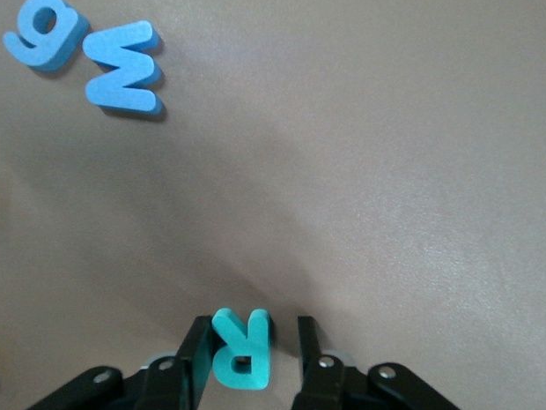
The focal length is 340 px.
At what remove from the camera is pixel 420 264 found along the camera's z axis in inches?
5.88

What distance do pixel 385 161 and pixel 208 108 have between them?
0.269 ft

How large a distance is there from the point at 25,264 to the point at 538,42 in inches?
9.87

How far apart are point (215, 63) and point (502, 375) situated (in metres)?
0.189

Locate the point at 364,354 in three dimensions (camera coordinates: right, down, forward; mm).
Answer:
(41, 67, 152)

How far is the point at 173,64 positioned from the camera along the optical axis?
153 millimetres

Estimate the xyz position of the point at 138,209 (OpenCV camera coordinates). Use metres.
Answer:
(-0.061, 0.002, 0.156)

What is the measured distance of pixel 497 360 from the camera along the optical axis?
0.149 meters

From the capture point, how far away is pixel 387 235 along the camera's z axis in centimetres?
15.0

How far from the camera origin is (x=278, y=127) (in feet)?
0.496

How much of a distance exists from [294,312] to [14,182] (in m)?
0.144

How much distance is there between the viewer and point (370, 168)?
0.149m

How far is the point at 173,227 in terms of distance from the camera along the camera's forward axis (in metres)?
0.155

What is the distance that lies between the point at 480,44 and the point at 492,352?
0.135m

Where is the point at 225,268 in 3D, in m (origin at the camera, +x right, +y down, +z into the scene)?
(-0.022, 0.029, 0.154)

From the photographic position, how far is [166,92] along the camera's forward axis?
15.4cm

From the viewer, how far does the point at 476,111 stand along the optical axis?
0.480 feet

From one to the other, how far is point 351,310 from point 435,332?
0.126 ft
